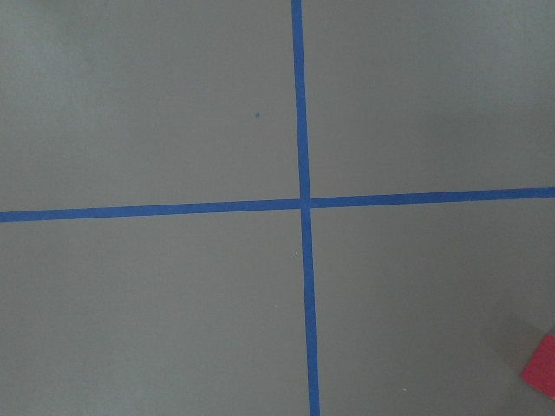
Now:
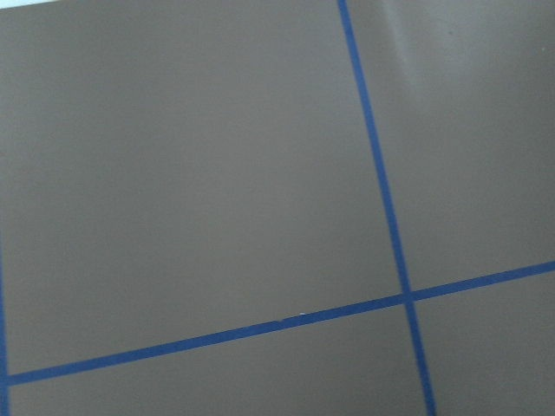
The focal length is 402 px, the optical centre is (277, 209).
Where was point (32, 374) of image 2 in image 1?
[324, 200]
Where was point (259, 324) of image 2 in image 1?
[550, 188]
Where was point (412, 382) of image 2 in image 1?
out of view
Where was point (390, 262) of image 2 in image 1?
out of view
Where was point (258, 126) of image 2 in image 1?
out of view
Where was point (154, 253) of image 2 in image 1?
[451, 102]
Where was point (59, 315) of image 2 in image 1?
[353, 148]
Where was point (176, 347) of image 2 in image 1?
[465, 196]
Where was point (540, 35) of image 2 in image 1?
out of view
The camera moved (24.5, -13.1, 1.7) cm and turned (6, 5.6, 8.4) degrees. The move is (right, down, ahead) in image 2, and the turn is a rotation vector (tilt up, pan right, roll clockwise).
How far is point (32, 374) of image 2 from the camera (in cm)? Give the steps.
Match in image 1: (324, 200)
Lens distortion: small
Corrected for the turn = (324, 200) rotated by (-6, -5.6, -8.4) degrees = (286, 238)
Parallax in x = 286 - 32 = 254 px
Pixels from centre = 286 - 277 = 9 px
Depth = (focal length * move right - pixels from centre * move ahead) / parallax = (402 * 24.5 - 9 * 1.7) / 254 = (9849 - 15.3) / 254 = 9833.7 / 254 = 38.7 cm
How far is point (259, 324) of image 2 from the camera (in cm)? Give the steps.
Match in image 1: (550, 188)
Lens distortion: small
Corrected for the turn = (550, 188) rotated by (-6, -5.6, -8.4) degrees = (492, 196)
Parallax in x = 492 - 259 = 233 px
Pixels from centre = 492 - 277 = 215 px
Depth = (focal length * move right - pixels from centre * move ahead) / parallax = (402 * 24.5 - 215 * 1.7) / 233 = (9849 - 365.5) / 233 = 9483.5 / 233 = 40.7 cm
